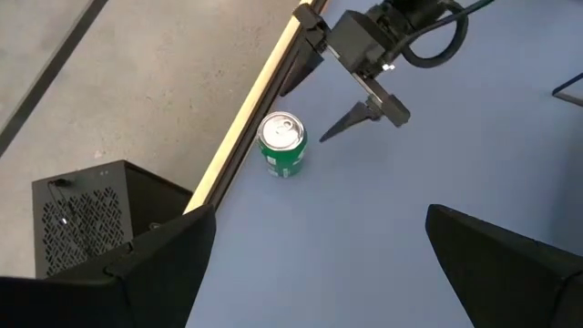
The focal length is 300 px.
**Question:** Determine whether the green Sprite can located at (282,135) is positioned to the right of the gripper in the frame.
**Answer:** No.

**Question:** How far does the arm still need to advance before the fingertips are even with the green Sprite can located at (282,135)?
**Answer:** Around 27 cm.

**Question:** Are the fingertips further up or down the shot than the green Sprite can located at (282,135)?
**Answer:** Down.

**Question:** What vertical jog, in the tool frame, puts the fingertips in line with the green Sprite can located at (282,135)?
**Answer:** 4 cm down.

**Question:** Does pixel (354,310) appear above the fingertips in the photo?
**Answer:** No.

